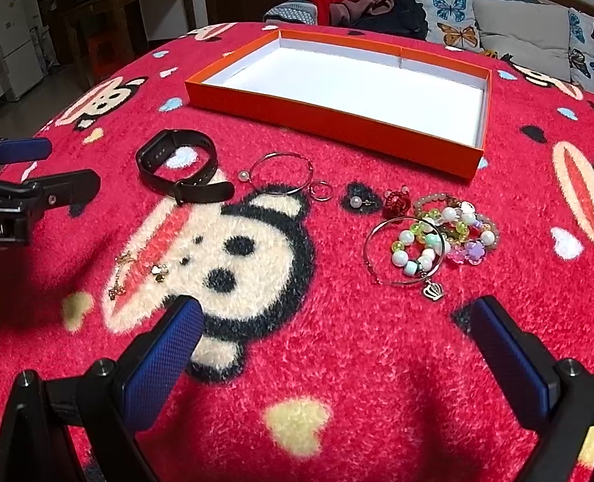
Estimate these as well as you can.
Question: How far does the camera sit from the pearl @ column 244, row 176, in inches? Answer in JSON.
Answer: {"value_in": 9.6}

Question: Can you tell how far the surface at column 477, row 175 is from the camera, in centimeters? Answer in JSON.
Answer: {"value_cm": 23.2}

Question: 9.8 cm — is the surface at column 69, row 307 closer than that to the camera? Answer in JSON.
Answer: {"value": false}

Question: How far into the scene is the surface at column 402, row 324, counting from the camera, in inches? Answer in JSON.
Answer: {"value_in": 6.4}

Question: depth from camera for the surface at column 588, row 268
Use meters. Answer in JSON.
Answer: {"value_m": 0.164}

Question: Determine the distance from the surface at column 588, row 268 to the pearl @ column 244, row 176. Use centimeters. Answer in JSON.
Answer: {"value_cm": 27.3}

